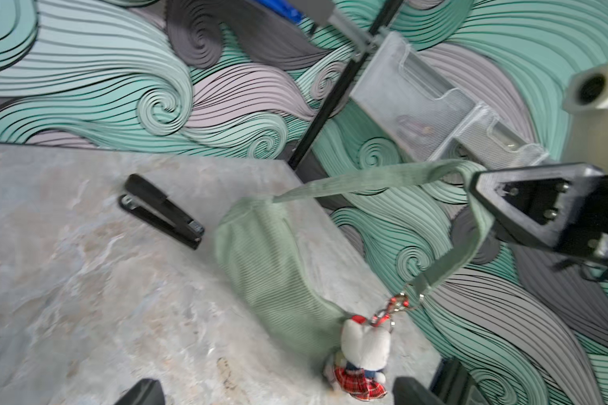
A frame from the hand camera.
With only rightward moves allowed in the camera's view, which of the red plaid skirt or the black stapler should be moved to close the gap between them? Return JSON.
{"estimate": "the black stapler"}

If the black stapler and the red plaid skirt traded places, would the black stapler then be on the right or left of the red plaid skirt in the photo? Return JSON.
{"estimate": "right"}

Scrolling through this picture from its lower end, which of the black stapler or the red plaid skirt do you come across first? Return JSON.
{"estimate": "the red plaid skirt"}

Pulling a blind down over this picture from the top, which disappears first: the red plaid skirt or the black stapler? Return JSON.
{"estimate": "the black stapler"}

